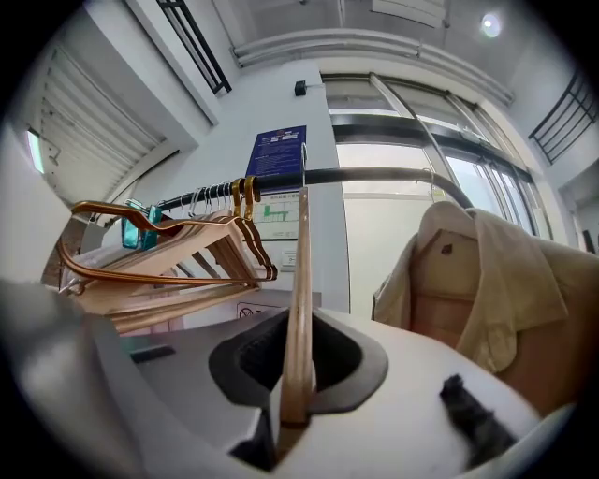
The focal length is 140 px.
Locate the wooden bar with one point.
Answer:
(301, 282)

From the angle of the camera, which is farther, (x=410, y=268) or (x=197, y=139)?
(x=197, y=139)

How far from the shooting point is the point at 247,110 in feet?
3.007

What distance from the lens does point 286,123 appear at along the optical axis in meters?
0.727

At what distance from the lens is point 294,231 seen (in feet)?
1.673

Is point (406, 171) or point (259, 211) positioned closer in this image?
point (406, 171)

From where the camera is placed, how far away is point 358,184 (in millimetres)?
928

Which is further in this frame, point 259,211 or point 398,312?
point 259,211

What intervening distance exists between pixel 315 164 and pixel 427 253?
1.824 feet

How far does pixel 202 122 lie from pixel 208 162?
62.8cm

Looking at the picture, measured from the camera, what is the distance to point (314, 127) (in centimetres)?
67.3

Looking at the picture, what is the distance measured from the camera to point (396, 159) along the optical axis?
0.942 m

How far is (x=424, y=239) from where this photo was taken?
0.198 meters

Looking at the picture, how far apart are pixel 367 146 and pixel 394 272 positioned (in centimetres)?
124.1

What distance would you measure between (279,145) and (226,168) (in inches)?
13.29

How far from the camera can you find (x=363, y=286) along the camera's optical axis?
0.729 metres

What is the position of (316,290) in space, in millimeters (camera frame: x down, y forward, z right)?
(172, 452, 56)

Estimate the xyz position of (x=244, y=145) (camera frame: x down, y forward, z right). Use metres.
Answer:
(-0.576, 0.745, -0.341)

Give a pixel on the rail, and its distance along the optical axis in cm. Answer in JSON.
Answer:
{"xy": [375, 175], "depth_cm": 19.6}
